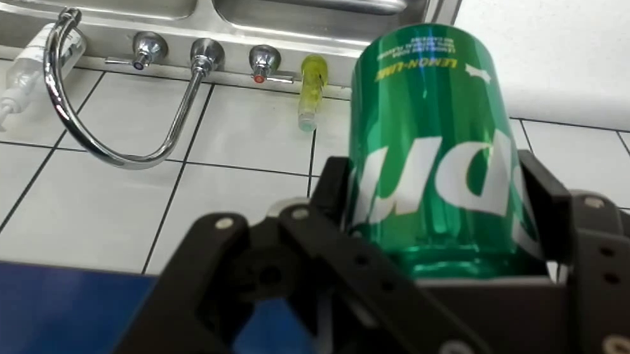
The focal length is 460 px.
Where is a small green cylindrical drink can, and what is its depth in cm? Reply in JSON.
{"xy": [439, 209], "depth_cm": 12.2}
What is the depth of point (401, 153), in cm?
13.7
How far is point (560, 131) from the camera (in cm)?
91.9
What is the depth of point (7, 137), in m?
0.731
